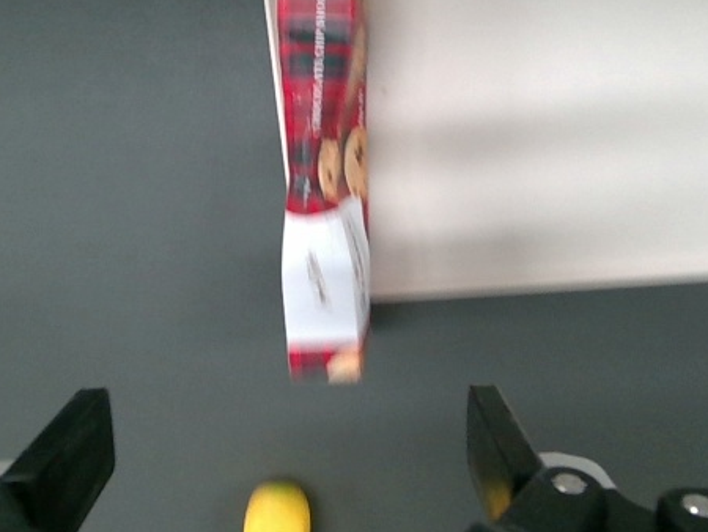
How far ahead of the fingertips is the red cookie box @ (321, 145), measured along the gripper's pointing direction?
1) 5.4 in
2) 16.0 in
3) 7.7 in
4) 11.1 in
1) 5.4 in
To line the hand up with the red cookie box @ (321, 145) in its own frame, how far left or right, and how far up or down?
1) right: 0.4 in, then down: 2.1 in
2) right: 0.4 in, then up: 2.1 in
2) right: 0.4 in, then up: 2.1 in
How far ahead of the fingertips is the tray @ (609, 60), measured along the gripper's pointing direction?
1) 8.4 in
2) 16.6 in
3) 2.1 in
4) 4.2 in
1) 8.4 in
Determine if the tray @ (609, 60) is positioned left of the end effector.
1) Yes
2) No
2) No
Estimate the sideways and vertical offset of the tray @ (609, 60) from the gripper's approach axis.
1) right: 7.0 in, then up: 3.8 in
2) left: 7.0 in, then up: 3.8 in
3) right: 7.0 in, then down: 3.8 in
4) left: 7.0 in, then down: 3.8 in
1) right: 7.0 in, then up: 3.8 in
